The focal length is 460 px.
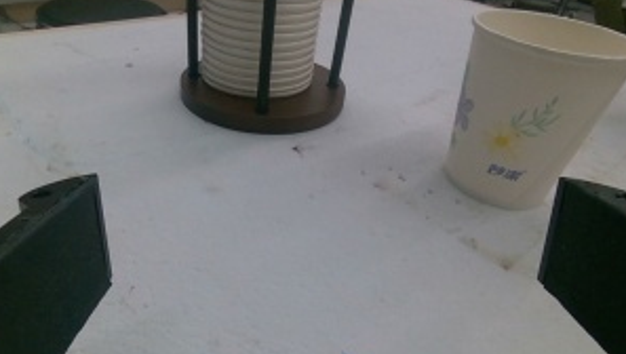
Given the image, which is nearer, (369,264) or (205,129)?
(369,264)

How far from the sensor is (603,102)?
0.665ft

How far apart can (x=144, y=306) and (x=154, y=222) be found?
46mm

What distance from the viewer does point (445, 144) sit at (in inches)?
11.24

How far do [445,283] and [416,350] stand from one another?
3.8 centimetres

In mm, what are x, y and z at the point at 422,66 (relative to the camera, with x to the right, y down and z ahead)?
(94, -95, 403)

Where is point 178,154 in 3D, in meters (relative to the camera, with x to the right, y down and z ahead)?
(-0.071, -0.011, 0.235)

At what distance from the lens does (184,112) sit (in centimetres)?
27.5

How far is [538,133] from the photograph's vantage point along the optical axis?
20.9 cm

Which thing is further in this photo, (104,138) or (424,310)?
(104,138)

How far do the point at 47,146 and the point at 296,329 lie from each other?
0.162 meters

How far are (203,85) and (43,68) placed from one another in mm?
118

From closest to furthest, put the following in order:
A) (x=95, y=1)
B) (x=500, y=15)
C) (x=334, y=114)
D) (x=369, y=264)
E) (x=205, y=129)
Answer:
(x=369, y=264) < (x=500, y=15) < (x=205, y=129) < (x=334, y=114) < (x=95, y=1)

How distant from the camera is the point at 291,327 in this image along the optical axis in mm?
156

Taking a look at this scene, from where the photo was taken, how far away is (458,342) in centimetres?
16.1

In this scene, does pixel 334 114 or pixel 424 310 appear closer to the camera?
pixel 424 310

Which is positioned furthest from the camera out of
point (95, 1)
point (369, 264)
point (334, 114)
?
point (95, 1)

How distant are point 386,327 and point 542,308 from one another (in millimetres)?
65

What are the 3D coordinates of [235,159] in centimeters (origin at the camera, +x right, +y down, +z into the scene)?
(-4.1, -0.9, 23.9)

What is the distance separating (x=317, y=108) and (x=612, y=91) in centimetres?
14.6

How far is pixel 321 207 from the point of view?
215 millimetres

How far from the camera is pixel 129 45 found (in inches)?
14.02

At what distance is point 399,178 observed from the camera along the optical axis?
245mm
